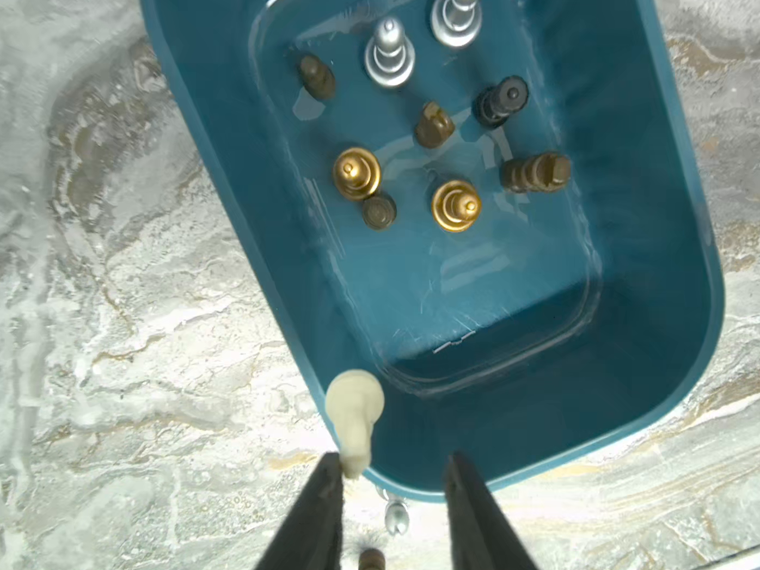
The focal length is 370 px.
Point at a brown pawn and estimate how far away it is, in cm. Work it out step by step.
Pixel: (316, 75)
Edge pixels: (300, 61), (333, 95)
Apparent span = sqrt((333 - 300)^2 + (95 - 61)^2) = 47 px
Physical span ≈ 2.3 cm
Depth = focal length * physical span / apparent span = 370 * 2.3 / 47 = 18.1 cm
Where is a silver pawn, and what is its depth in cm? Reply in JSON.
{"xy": [388, 50], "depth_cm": 15.5}
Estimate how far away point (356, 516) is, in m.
0.23
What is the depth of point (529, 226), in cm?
19.6
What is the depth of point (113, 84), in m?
0.19
